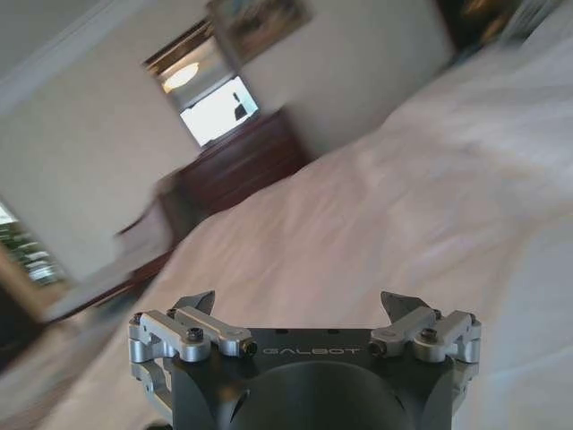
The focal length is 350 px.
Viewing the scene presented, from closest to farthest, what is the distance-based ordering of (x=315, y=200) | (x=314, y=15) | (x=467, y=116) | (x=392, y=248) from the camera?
1. (x=392, y=248)
2. (x=467, y=116)
3. (x=315, y=200)
4. (x=314, y=15)

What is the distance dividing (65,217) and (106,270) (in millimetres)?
765

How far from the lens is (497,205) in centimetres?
58.2

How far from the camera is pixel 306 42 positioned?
125.72 inches

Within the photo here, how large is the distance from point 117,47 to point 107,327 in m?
2.63

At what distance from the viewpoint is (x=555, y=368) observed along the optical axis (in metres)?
0.32

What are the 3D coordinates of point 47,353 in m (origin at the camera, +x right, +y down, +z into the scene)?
(-2.437, 1.414, 3.630)

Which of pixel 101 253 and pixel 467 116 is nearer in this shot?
pixel 467 116

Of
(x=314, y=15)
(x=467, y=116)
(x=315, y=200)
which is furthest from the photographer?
(x=314, y=15)

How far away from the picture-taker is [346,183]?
1078 millimetres

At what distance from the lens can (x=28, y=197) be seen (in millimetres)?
3826

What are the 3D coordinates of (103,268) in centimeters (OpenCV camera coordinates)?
(-202.7, 57.4, 397.2)

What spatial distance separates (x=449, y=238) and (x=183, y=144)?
3.35 m

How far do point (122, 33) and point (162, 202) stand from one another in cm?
165.8

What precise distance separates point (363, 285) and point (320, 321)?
0.318ft

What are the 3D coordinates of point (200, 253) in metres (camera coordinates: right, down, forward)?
(-0.301, 0.135, 1.312)

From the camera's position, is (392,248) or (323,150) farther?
(323,150)

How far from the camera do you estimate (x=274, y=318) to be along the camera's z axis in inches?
25.27

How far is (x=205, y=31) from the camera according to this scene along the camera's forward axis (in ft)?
10.36

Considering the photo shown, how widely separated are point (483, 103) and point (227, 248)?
81.5cm

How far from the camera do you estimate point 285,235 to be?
0.98 meters

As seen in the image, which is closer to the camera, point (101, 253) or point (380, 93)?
point (380, 93)

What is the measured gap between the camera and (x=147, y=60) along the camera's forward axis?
3.27m
